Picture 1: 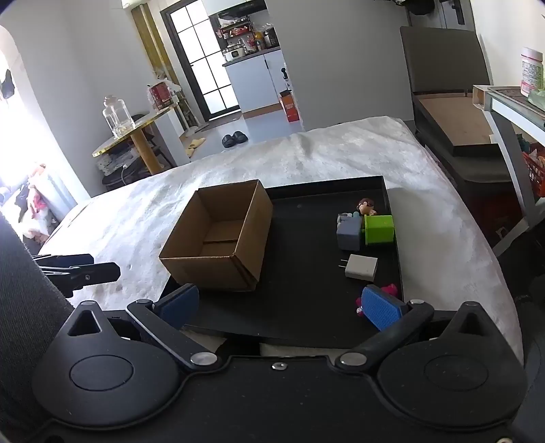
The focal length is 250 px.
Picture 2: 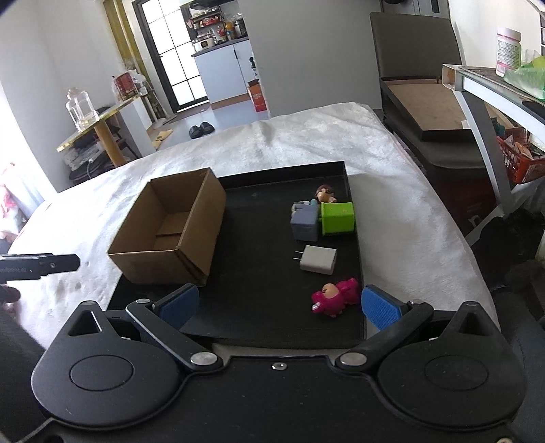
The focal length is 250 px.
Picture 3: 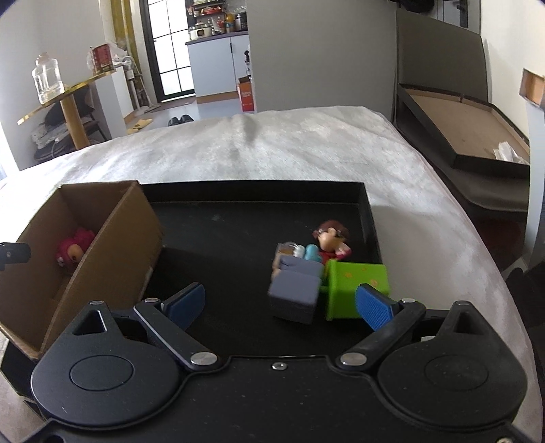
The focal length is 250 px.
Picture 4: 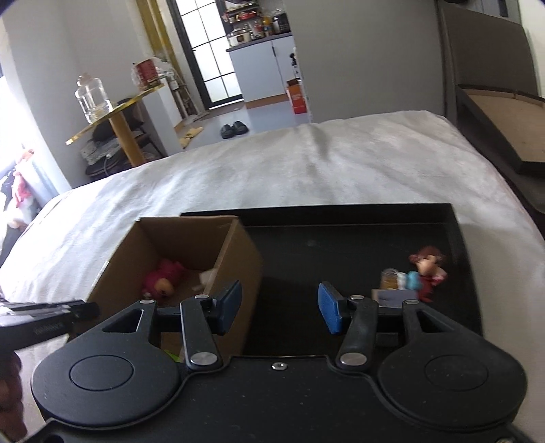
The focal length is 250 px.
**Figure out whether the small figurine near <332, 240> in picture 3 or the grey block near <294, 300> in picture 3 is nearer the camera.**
The grey block

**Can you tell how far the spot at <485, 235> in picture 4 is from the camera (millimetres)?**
252 millimeters

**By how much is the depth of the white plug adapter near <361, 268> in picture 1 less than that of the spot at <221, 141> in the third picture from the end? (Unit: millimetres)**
434 millimeters

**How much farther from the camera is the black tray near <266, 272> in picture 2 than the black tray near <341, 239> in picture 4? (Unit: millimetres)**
58 millimeters

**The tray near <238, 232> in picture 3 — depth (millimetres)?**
300 millimeters

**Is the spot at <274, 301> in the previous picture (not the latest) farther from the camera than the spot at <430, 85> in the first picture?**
No

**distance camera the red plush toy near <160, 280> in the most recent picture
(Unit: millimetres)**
283 millimeters

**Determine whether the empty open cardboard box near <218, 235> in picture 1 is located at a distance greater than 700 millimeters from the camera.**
No

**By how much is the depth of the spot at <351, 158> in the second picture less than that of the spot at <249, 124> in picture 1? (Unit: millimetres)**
2139 millimeters

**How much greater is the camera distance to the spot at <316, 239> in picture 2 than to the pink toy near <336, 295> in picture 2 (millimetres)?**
99 millimeters

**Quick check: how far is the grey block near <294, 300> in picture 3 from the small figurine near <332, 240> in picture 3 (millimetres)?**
81 millimeters

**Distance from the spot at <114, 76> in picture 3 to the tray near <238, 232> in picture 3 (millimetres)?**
2968 millimeters

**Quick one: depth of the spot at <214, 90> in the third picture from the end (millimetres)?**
2640 millimeters

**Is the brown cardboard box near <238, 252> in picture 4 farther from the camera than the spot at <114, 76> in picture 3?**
No

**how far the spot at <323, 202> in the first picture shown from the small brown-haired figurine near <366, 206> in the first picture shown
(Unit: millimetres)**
113 millimeters

